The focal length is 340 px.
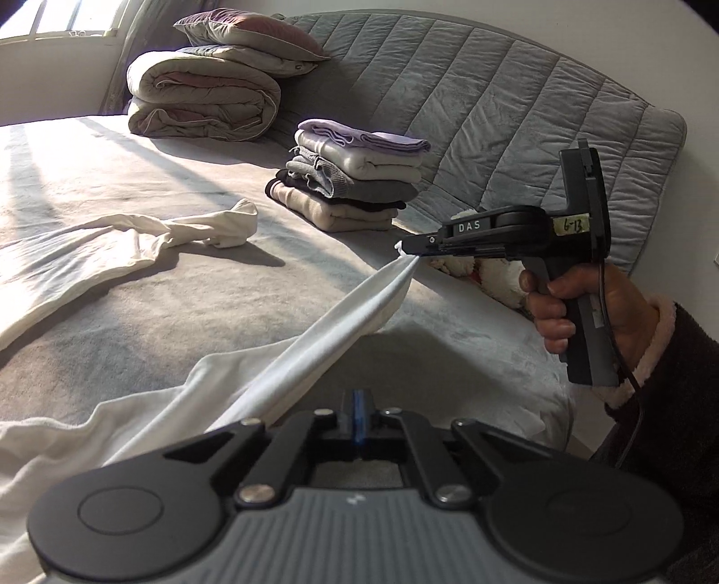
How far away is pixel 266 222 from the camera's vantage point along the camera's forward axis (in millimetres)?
466

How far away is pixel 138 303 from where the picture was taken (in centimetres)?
23.5

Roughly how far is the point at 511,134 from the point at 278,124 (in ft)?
2.648

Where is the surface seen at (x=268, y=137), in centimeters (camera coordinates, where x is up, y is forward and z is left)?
(64.0, 105.1, 30.8)

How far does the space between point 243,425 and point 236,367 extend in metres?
0.137

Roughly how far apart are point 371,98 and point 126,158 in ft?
2.370

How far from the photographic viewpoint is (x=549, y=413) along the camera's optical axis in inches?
12.01

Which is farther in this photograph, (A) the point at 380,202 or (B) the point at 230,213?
(A) the point at 380,202

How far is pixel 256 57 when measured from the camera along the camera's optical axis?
0.813 metres

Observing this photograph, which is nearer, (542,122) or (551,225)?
(551,225)

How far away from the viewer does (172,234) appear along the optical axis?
0.324 metres

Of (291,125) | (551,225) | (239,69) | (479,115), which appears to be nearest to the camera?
(551,225)

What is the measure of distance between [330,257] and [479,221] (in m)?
0.235

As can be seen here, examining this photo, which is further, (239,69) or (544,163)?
(239,69)

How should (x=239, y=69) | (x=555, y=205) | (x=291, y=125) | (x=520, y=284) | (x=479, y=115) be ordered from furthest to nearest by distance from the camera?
(x=291, y=125) > (x=239, y=69) > (x=479, y=115) > (x=555, y=205) > (x=520, y=284)

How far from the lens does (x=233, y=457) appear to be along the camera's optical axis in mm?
73

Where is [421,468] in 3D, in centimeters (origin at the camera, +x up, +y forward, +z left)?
(-3.4, 6.9, -1.5)

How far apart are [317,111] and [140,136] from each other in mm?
582

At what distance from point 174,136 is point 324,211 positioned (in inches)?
27.43

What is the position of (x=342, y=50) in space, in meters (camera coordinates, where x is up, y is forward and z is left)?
(0.960, 0.935, 0.043)

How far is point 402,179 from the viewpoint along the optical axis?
548mm

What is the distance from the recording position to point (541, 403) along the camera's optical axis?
1.038 feet

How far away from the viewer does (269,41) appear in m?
0.786
